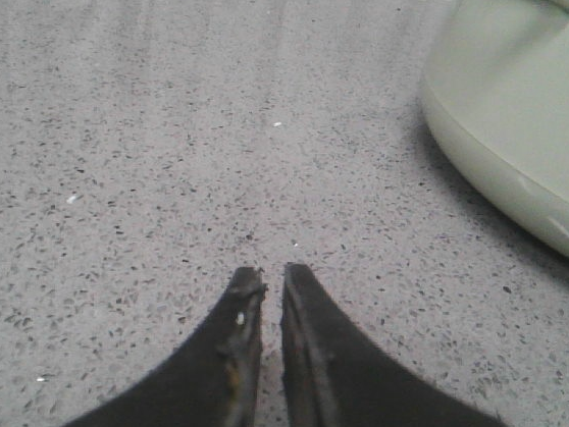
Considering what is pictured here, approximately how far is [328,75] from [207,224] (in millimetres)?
183

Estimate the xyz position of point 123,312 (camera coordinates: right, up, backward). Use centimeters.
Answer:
(-5.0, -3.0, -15.7)

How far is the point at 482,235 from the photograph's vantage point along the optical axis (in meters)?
0.230

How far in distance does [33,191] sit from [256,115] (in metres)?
0.123

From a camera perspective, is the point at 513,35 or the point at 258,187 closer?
the point at 513,35

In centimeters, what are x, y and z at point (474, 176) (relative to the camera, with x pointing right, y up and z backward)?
(8.0, 1.6, -21.4)

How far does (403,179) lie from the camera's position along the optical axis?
253 mm

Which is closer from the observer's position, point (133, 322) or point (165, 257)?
point (133, 322)

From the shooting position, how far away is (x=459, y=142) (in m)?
0.213

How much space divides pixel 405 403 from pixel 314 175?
0.588 ft

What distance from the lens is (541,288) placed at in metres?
0.210

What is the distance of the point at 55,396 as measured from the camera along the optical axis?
13.3cm

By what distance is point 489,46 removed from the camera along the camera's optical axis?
19.6 centimetres

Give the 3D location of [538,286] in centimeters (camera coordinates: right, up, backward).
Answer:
(10.3, -2.9, -21.1)

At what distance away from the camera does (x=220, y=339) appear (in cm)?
8.3

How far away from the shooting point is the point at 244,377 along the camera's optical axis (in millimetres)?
80

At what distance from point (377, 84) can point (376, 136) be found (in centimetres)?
7.7

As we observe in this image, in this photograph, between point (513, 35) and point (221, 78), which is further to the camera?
point (221, 78)

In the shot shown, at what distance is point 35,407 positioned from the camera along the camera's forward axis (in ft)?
0.428

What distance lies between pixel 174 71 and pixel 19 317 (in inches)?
7.23

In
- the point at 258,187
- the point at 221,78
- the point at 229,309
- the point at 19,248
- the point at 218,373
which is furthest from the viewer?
the point at 221,78

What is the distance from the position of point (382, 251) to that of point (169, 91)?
0.482ft

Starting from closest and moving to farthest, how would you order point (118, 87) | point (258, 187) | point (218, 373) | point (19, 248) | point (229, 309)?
point (218, 373)
point (229, 309)
point (19, 248)
point (258, 187)
point (118, 87)
